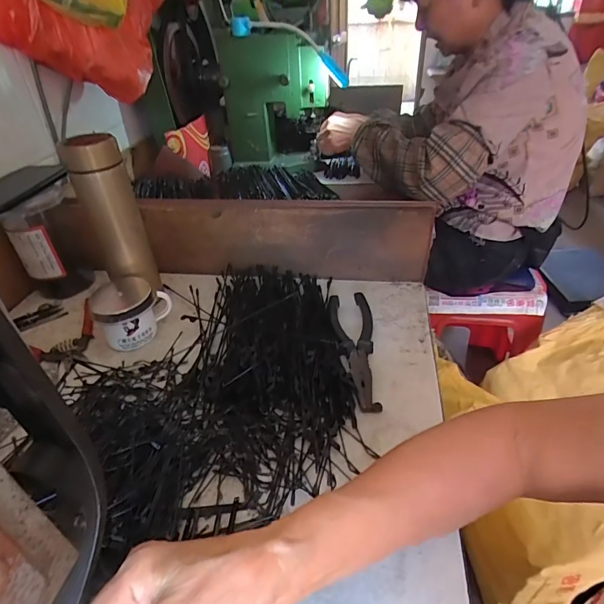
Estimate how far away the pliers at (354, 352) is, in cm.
47.3
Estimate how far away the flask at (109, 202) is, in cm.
53.2
